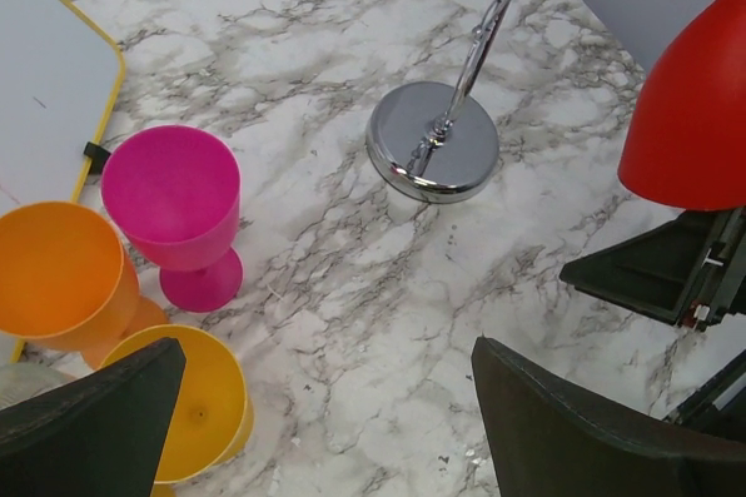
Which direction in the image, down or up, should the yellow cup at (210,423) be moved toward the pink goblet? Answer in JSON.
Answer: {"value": "up"}
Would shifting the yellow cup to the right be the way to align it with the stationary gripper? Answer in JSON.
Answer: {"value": true}
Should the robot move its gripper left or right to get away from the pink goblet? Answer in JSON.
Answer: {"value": "right"}
